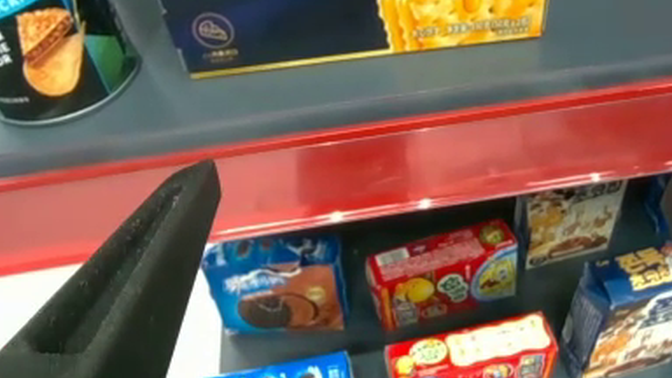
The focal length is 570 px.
Input: Give me the range from the camera to the dark can. (in cm) Reply in plain English.
Output: I'd say 21.9 cm.
